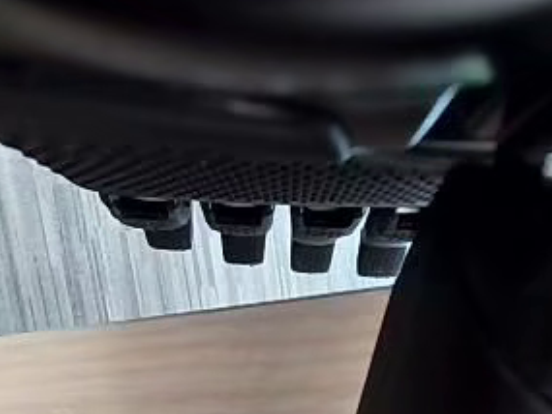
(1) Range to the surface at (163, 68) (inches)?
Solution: 2.1
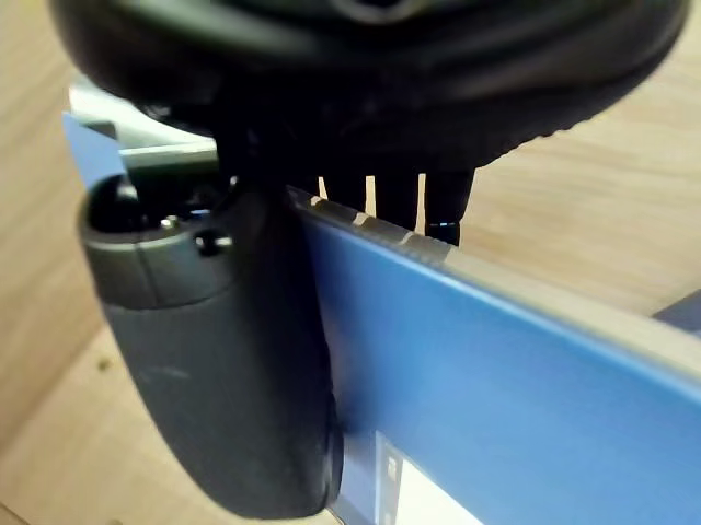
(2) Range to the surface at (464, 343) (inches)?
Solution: 2.4
